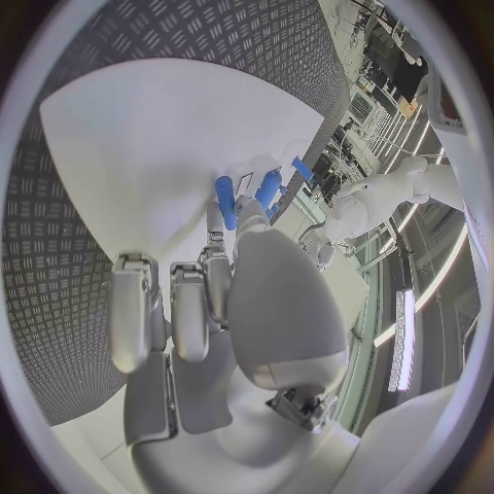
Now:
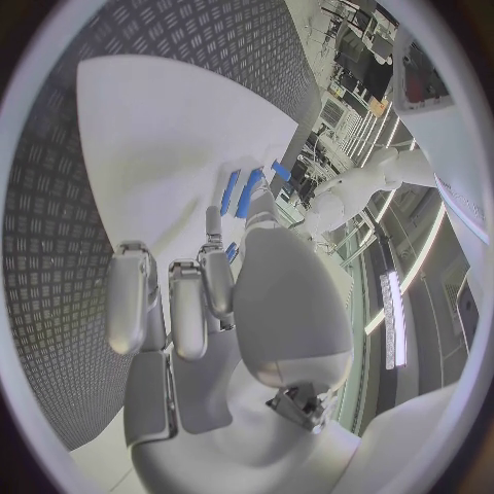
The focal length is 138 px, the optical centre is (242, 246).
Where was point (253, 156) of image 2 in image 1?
[271, 154]
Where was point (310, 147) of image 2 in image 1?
[336, 142]
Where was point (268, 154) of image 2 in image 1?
[288, 151]
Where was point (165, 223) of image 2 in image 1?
[170, 228]
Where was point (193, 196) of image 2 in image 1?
[201, 199]
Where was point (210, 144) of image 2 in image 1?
[219, 145]
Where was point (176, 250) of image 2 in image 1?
[184, 250]
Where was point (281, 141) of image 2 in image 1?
[304, 137]
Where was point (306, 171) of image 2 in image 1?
[330, 166]
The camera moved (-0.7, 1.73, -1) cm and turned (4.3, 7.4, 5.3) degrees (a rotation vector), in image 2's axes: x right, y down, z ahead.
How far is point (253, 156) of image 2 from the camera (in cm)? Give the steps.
Same point in image 1: (271, 154)
Lens distortion: too large to triangulate
Depth by eye ~ 17.7 cm
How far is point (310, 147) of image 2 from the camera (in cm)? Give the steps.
Same point in image 1: (336, 142)
Lens distortion: too large to triangulate
Depth by eye ~ 71.1 cm
